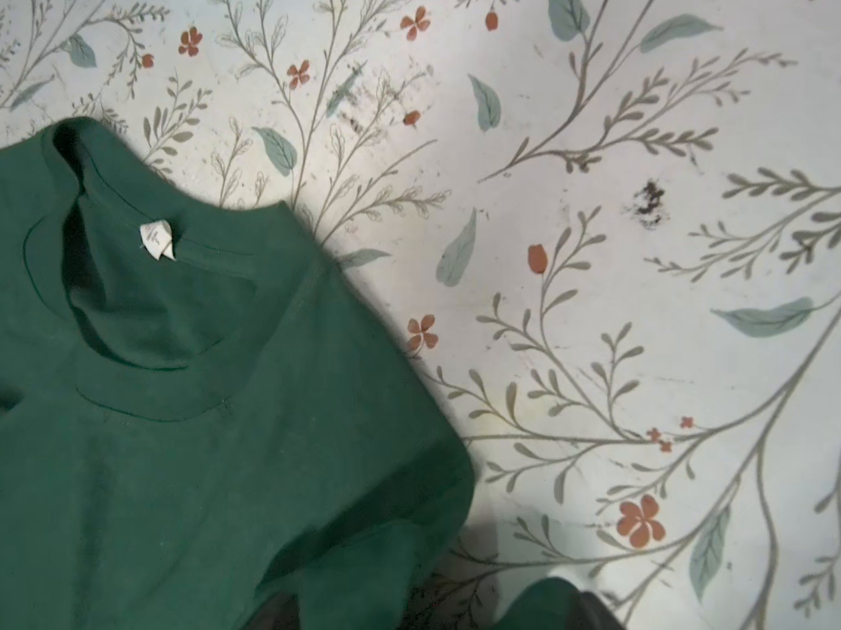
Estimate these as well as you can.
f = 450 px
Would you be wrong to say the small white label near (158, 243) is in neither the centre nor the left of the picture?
yes
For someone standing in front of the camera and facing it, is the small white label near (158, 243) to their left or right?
right
